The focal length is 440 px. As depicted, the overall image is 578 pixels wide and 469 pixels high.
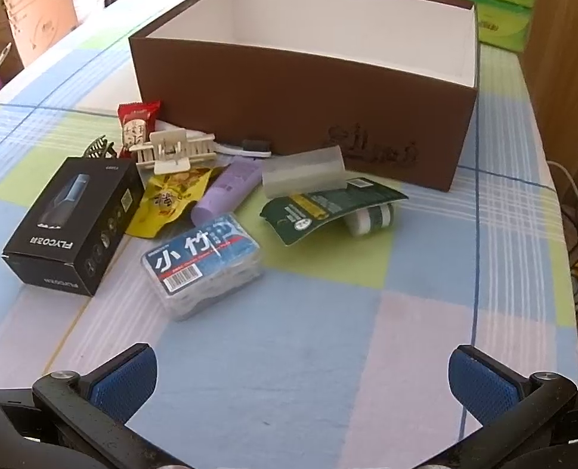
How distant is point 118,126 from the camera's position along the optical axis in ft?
1.66

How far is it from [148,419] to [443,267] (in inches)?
10.06

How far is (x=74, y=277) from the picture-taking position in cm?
32.0

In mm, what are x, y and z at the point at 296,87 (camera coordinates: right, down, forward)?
(6, -132, 385)

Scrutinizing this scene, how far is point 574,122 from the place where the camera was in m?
0.79

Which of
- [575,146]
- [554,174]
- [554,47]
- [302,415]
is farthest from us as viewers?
[554,174]

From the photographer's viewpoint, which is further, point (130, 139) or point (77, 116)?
point (77, 116)

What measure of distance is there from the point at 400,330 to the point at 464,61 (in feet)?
1.15

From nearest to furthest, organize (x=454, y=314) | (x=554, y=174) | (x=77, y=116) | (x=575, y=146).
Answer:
(x=454, y=314) < (x=77, y=116) < (x=575, y=146) < (x=554, y=174)

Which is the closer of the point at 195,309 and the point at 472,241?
the point at 195,309

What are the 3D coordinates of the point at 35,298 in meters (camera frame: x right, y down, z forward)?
(-0.218, 0.054, 0.338)

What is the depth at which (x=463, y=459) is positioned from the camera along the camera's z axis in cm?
5.9

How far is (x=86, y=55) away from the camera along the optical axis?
2.129 ft

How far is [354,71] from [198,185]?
168 millimetres

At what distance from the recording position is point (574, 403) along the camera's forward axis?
0.244 feet

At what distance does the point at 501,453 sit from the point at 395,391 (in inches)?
9.33

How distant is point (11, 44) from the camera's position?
110.2 centimetres

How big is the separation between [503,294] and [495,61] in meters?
0.44

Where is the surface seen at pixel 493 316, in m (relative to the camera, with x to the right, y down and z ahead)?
(0.159, 0.063, 0.319)

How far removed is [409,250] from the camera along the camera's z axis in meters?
0.37

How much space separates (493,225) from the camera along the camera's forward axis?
384 millimetres

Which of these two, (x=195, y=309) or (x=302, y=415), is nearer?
(x=302, y=415)

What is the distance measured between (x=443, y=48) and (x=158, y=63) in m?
0.36
